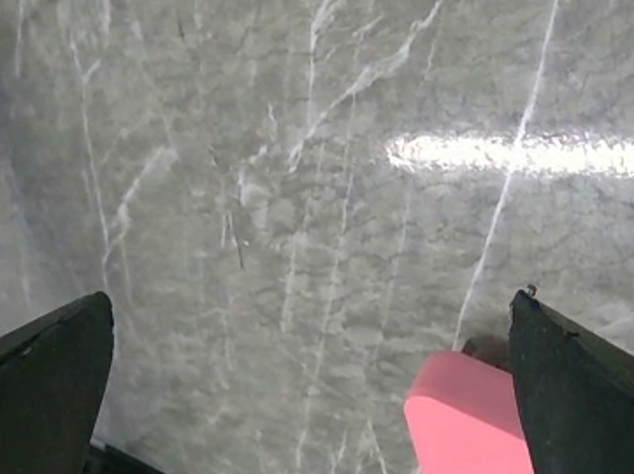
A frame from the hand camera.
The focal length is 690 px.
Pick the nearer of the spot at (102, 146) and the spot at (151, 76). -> the spot at (151, 76)
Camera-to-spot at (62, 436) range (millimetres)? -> approx. 125 millimeters
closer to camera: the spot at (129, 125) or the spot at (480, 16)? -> the spot at (480, 16)
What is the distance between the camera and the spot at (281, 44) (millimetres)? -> approx. 329 millimeters
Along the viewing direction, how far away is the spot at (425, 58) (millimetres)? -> approx. 283 millimeters
